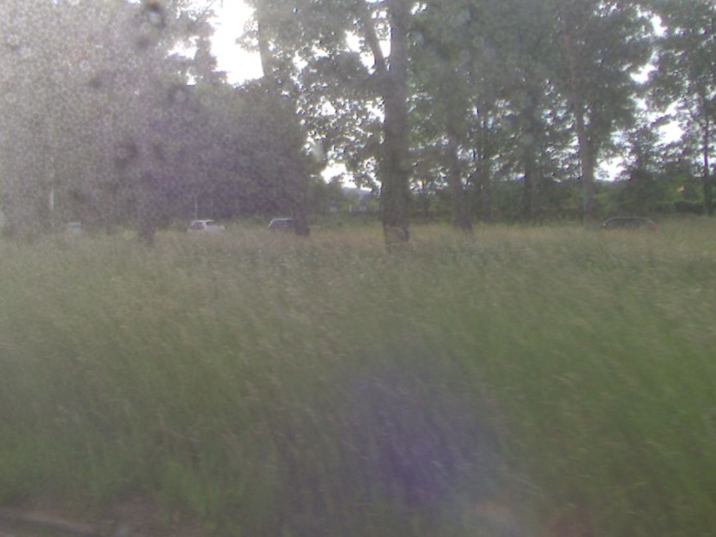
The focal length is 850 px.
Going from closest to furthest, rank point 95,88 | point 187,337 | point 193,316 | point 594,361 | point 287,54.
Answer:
point 594,361 < point 187,337 < point 193,316 < point 287,54 < point 95,88

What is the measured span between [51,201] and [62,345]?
872 inches

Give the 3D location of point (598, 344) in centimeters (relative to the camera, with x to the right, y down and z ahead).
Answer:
(110, 33, 415)

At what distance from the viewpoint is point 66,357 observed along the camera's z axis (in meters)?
4.94

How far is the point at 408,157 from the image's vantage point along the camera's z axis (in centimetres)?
1926

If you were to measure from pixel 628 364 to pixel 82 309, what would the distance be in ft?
10.1

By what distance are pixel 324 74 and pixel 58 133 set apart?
12.1 meters

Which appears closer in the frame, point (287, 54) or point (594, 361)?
point (594, 361)

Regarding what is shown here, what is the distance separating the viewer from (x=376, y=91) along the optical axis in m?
19.4

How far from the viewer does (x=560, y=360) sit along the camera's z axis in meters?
3.99

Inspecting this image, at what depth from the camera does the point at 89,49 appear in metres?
26.8

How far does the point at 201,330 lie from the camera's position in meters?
4.89

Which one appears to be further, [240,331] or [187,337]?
[187,337]

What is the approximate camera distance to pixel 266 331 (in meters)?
4.54

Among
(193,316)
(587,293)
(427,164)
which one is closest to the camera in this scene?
(587,293)

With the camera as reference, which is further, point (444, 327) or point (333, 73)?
point (333, 73)

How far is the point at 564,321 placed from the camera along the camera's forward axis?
4.39 metres

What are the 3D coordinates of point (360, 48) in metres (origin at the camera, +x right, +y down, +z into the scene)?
(0.03, -4.77, 19.15)

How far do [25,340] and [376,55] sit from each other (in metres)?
15.2

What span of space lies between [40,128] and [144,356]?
71.1 ft

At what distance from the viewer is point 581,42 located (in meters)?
45.3

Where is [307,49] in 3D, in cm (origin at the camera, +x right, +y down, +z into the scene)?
(-119, -494, 1984)

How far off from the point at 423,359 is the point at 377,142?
1683cm
